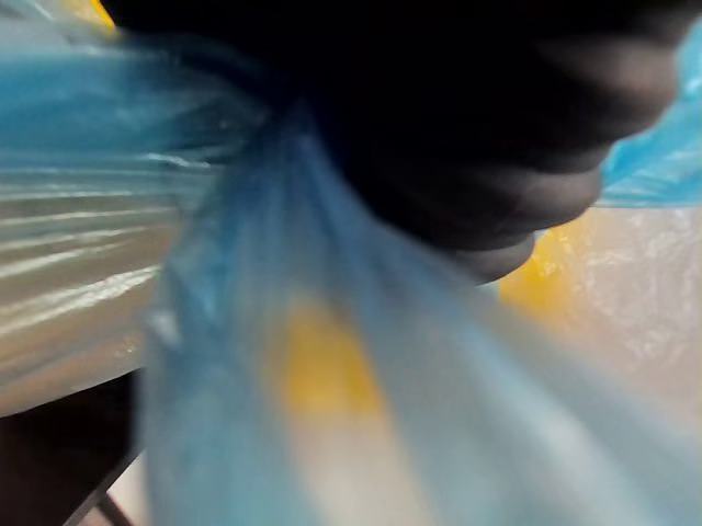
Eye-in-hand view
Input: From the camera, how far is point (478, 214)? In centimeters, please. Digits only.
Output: 8.3
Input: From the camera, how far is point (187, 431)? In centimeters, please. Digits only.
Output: 12.2
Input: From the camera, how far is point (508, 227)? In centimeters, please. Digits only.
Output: 8.0
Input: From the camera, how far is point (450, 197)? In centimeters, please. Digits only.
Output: 8.2
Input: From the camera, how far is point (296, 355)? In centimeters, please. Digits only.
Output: 12.7
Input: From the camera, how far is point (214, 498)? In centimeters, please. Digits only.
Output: 11.8
